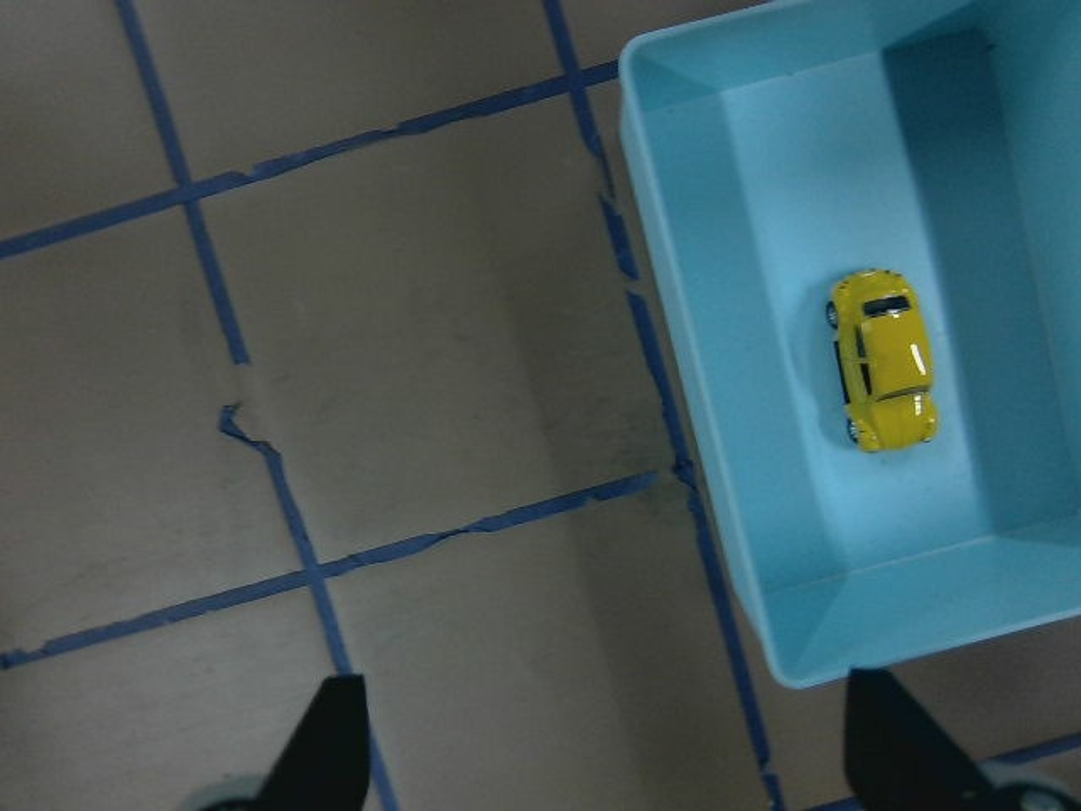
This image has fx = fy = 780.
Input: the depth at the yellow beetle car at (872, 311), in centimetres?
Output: 43.6 centimetres
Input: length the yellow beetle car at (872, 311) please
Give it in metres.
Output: 0.104 metres
